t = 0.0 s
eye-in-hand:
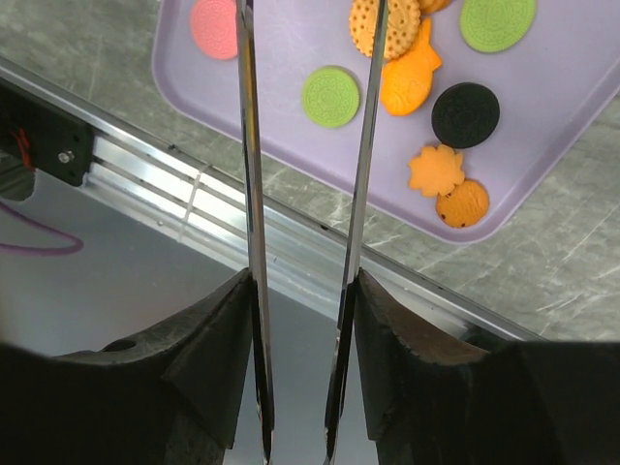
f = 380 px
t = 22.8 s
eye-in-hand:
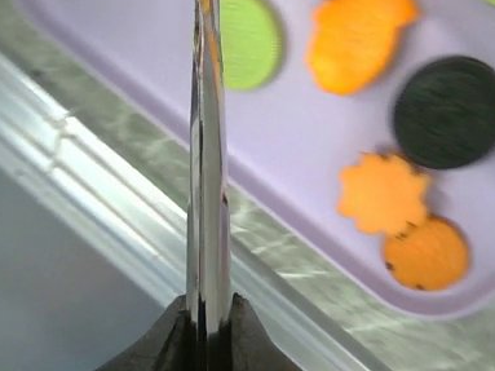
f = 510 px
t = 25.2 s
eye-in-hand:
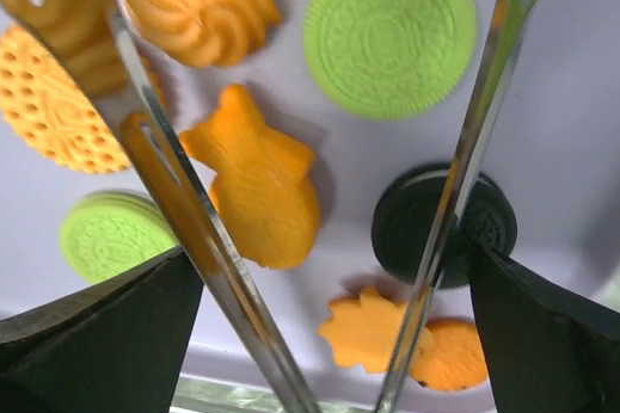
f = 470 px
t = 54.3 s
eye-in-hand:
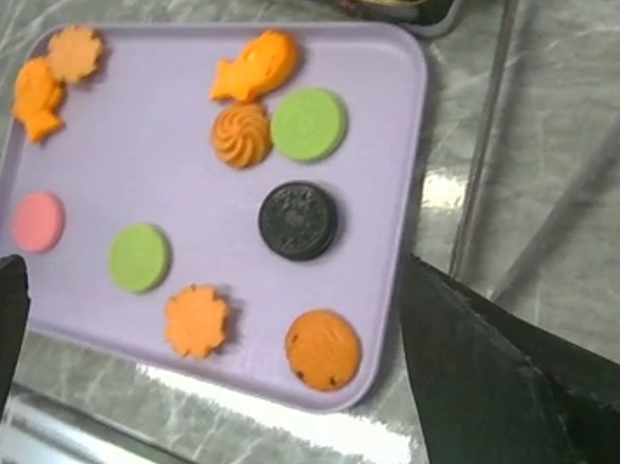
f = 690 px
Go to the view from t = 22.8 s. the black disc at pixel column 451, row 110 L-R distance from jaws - 0.093 m to the right
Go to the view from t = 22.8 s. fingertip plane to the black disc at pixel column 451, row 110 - 0.089 m
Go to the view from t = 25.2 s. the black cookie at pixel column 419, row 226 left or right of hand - right
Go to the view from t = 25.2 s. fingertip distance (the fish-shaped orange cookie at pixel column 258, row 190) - 0.031 m
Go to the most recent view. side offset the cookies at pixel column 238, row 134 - 0.007 m to the right
